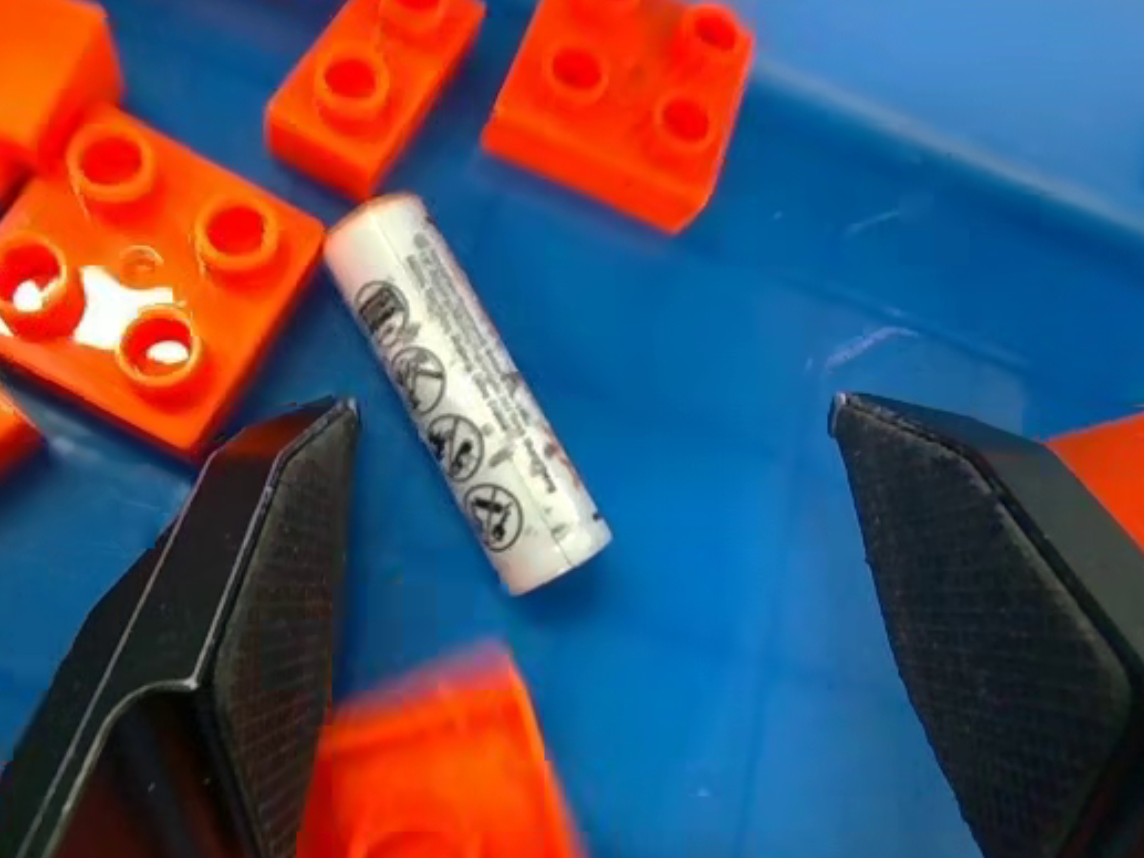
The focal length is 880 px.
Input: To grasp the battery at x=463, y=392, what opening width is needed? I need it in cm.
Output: About 1.4 cm.
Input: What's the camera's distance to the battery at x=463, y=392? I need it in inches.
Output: About 4.1 in.
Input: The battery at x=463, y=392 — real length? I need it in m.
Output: About 0.050 m.
